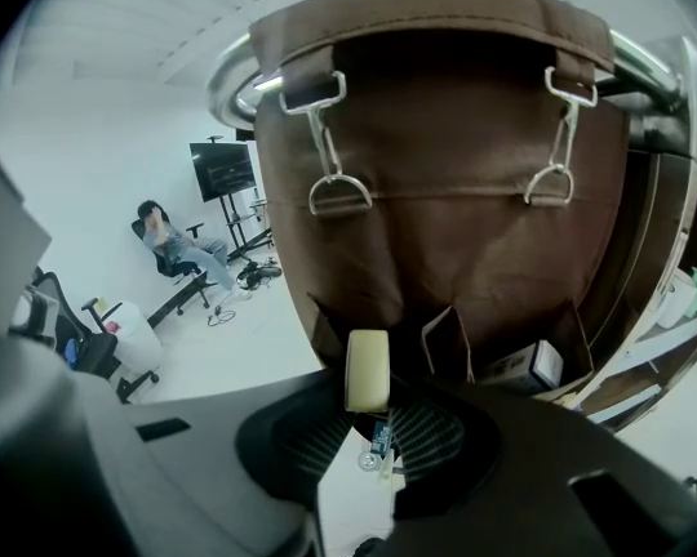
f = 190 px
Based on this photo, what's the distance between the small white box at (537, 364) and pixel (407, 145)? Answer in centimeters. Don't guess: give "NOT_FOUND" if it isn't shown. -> 17.1 centimeters.
